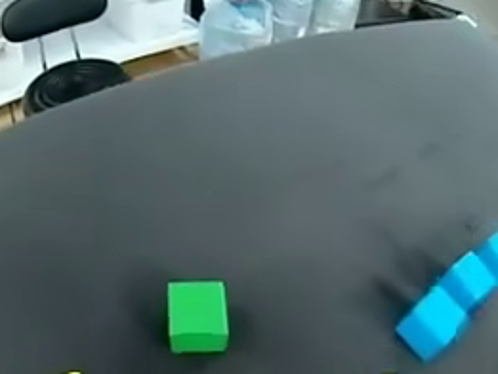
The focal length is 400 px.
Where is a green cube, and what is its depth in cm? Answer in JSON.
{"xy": [197, 302], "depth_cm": 20.9}
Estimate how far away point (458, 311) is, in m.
0.219
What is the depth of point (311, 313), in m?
0.243
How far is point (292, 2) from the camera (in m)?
1.506
